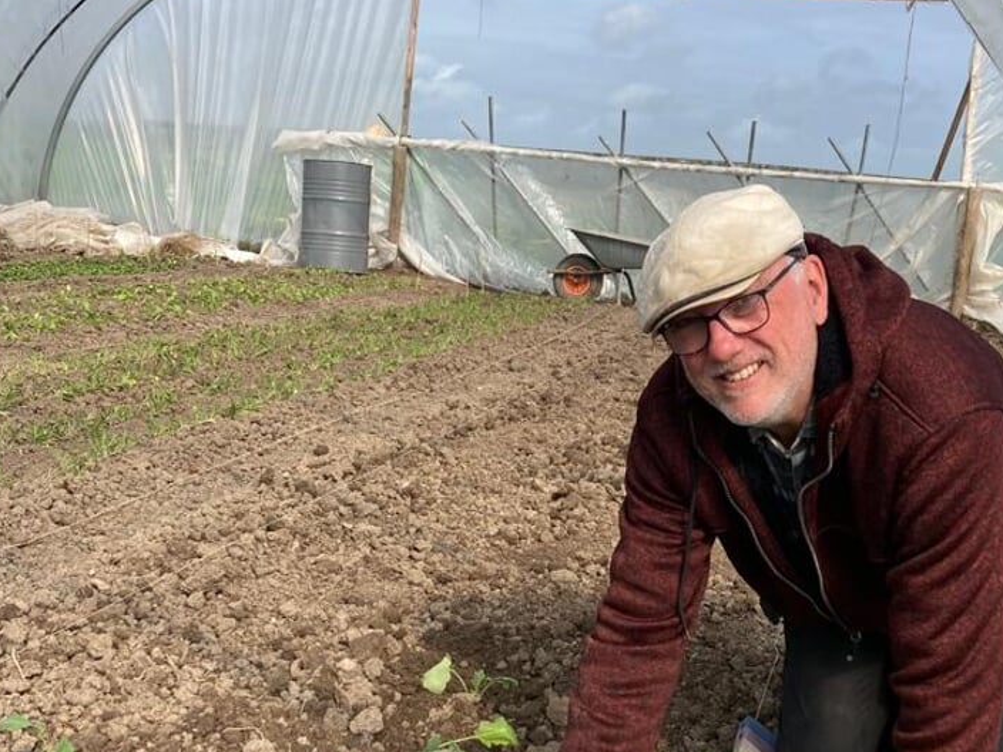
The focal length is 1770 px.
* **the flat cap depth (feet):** 6.1
